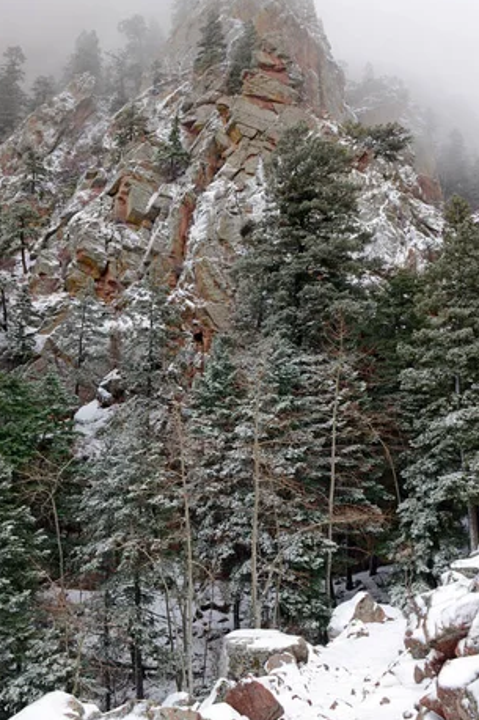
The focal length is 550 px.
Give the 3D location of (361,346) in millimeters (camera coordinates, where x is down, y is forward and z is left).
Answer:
(-555, 22248, -4910)

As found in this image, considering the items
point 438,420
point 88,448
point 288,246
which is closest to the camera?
point 438,420

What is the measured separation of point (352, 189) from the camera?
2208 centimetres

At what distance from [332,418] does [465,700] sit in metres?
12.3

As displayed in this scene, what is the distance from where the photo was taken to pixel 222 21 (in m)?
55.5

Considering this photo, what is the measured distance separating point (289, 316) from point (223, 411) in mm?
4778

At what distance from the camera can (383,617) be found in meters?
14.0

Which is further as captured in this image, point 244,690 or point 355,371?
point 355,371

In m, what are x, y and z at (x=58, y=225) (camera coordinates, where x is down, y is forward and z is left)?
(-11.09, 44.82, 14.88)

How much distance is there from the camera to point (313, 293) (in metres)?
20.2

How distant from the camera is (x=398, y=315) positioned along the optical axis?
23.9m

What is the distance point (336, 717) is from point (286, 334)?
14.4 meters

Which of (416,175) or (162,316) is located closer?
(162,316)

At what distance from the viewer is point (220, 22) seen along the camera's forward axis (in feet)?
176

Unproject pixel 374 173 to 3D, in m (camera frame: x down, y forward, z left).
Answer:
(-13.38, 39.30, -9.69)

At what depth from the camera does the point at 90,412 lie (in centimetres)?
3177

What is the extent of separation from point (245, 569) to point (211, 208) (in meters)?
26.0

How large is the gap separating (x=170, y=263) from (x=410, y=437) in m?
22.6

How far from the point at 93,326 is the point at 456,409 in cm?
2297

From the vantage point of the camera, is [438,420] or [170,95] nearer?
[438,420]

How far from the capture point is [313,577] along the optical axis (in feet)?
57.4

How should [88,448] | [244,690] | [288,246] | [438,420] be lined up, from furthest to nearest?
[88,448] > [288,246] > [438,420] > [244,690]

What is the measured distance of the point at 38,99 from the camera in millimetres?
73103
